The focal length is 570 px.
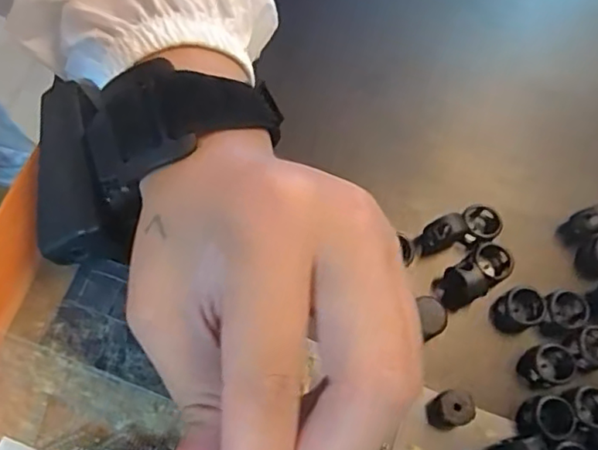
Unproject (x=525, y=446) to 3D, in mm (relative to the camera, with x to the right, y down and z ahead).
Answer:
(83, 82, 217)

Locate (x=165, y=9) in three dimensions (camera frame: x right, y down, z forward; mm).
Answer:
(-52, -83, 219)

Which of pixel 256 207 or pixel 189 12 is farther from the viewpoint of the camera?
pixel 189 12

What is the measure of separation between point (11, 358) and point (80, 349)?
27 millimetres

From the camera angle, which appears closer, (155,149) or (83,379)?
(155,149)

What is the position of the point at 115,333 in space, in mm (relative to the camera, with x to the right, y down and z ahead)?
(-76, 45, 229)

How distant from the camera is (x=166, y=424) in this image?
21.8 centimetres

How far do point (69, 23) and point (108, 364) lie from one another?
140mm

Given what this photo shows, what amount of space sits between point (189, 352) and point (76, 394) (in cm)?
9.2

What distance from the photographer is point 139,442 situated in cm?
21.2

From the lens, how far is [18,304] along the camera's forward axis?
226 mm

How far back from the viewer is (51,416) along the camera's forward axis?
213 millimetres

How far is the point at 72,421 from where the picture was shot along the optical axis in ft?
0.701

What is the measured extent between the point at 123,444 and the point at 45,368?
0.144ft

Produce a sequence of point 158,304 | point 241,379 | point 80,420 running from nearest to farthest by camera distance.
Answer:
1. point 241,379
2. point 158,304
3. point 80,420

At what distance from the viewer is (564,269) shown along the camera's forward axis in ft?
0.886

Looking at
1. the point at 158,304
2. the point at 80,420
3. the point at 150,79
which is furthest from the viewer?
the point at 80,420

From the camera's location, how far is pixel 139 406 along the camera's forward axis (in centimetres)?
21.9

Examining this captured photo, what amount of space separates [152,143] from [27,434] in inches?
4.80

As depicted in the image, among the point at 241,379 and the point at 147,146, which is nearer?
the point at 241,379

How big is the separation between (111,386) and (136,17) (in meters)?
0.145

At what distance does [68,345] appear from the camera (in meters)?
0.223

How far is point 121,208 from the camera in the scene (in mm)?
220
